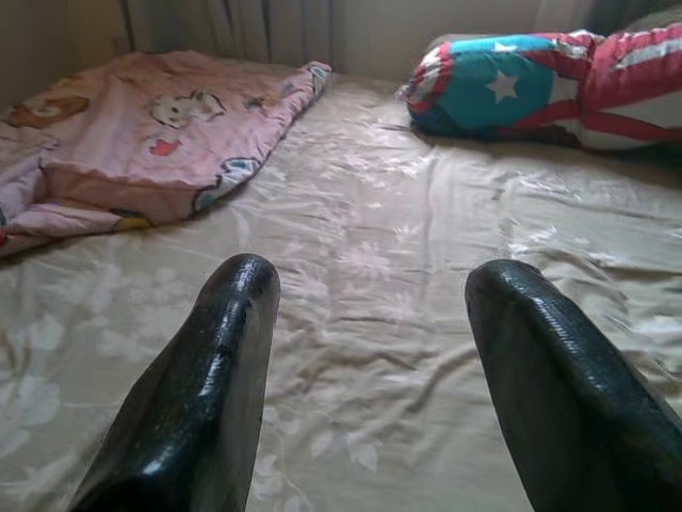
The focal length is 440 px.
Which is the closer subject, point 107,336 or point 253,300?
point 253,300

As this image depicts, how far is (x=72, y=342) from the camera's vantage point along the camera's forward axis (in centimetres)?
49.1

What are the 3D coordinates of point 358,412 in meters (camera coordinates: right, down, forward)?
(0.019, 0.166, 0.449)

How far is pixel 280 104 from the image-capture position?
1.049 metres

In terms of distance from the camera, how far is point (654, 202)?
856mm

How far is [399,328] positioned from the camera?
0.550m

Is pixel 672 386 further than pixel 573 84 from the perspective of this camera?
No

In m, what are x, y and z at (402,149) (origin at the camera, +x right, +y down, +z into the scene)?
(0.144, -0.243, 0.987)

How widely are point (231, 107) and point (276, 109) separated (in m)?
0.122

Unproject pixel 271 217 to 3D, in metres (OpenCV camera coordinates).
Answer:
(-0.119, -0.065, 0.739)

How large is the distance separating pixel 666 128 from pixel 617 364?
1.097 metres

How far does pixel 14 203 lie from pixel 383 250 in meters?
0.539

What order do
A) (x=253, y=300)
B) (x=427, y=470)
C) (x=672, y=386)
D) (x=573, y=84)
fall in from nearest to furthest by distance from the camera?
(x=253, y=300) < (x=427, y=470) < (x=672, y=386) < (x=573, y=84)

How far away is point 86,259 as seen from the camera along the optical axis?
0.604m

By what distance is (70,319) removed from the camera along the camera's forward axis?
51.7cm

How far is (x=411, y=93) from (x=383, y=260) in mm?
575

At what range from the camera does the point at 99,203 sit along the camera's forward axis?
66.1 cm

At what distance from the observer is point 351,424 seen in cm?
43.8

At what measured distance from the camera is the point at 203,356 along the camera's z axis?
0.207ft

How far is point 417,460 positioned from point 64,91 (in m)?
1.162

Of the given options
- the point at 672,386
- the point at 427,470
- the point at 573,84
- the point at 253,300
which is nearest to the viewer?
the point at 253,300

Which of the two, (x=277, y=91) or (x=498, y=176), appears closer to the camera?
(x=498, y=176)

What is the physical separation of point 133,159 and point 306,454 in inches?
25.99
